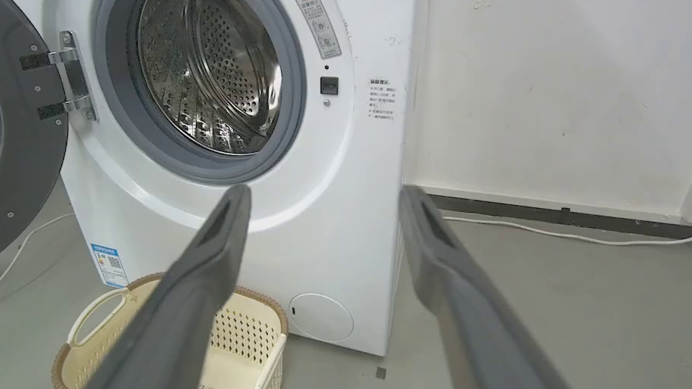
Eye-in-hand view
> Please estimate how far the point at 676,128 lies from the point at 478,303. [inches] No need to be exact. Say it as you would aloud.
Forty-two inches.
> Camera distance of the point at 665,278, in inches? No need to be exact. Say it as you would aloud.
Thirty-four inches.
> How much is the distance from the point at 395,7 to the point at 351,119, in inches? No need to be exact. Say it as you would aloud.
Five inches.
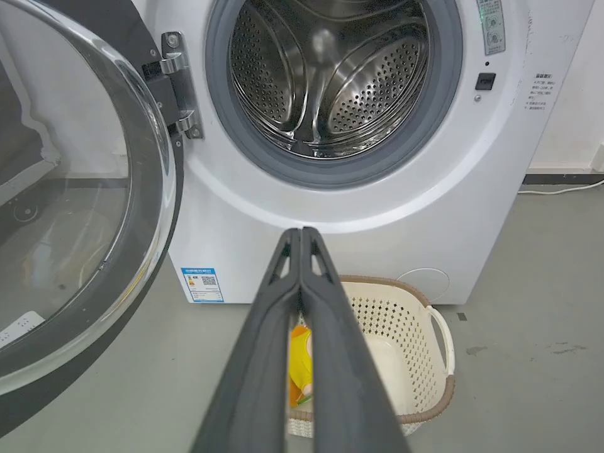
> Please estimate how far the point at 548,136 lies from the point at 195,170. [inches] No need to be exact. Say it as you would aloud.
Forty-three inches.
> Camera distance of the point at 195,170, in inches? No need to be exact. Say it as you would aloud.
Nineteen inches.
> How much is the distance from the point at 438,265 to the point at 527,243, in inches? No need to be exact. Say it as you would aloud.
Eighteen inches.
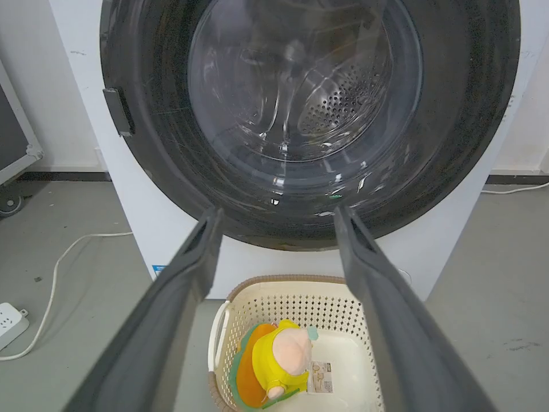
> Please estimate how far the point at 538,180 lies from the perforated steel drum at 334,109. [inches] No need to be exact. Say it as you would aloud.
Forty-three inches.
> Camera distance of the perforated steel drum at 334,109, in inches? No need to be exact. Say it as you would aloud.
Sixteen inches.
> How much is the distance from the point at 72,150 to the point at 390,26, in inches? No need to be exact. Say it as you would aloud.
Forty-six inches.
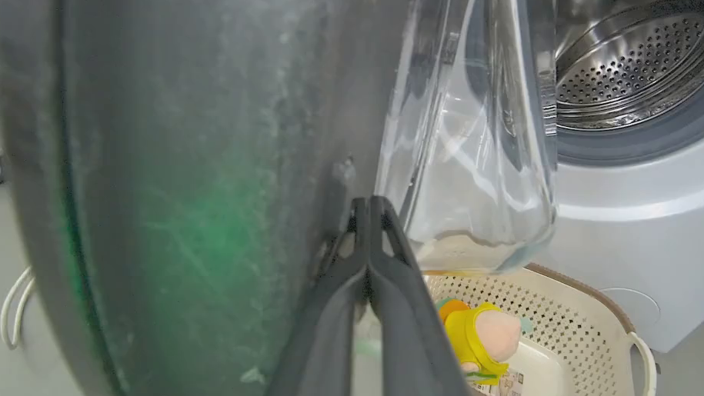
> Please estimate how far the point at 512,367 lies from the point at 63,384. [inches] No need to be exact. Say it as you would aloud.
Twenty-six inches.
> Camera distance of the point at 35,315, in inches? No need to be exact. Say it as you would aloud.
Twenty-five inches.
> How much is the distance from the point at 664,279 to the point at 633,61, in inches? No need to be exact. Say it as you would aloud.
Eighteen inches.
